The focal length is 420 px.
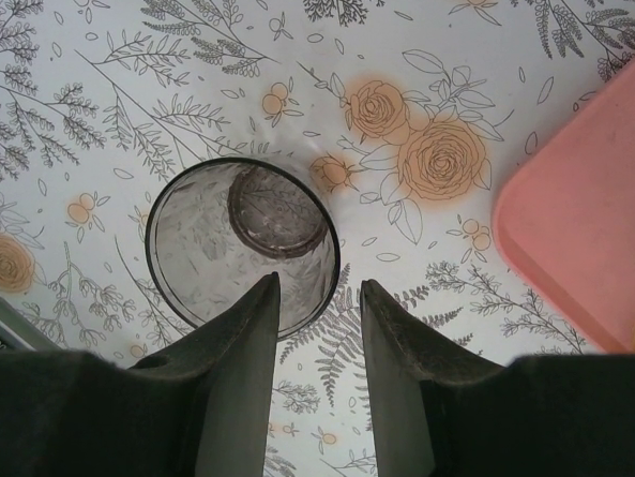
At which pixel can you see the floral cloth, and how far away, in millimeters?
(108, 63), 215 millimeters

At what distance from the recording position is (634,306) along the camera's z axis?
0.219 m

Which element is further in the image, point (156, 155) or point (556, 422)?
point (156, 155)

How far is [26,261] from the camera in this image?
260mm

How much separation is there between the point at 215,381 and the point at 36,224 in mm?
243

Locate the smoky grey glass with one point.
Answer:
(242, 244)

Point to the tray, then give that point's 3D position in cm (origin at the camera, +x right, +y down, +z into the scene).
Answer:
[589, 211], at (13.6, -1.3, 20.6)

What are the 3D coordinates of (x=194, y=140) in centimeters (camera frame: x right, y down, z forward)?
(-6.5, -5.2, 22.3)

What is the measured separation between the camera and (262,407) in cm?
11.0

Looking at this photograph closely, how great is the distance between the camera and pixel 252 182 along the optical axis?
22.3 cm

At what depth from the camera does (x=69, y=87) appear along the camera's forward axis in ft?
0.727

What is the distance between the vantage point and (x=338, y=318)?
24.6 centimetres

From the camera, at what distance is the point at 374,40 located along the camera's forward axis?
0.196 m

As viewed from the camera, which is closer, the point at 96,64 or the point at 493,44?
the point at 493,44

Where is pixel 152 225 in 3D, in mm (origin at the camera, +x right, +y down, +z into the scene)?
(-60, -5, 155)

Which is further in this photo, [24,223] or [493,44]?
[24,223]

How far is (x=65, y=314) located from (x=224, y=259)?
0.124 m

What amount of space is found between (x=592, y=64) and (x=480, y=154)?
6.2cm

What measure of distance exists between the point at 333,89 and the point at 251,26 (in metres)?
0.050

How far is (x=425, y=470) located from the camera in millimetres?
64
